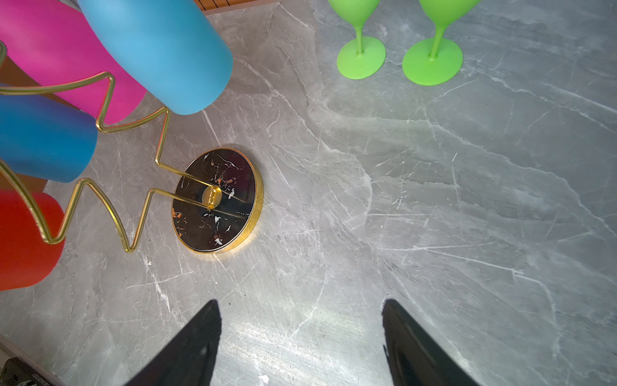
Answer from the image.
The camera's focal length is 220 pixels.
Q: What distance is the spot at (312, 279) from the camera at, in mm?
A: 275 millimetres.
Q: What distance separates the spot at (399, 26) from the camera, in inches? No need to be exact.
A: 13 inches.
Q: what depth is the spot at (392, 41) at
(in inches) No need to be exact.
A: 13 inches.
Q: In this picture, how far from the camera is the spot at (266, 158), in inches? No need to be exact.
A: 14 inches.
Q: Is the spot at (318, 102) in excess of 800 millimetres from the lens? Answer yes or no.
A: No.
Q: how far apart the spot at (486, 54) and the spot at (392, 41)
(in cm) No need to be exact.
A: 12 centimetres.
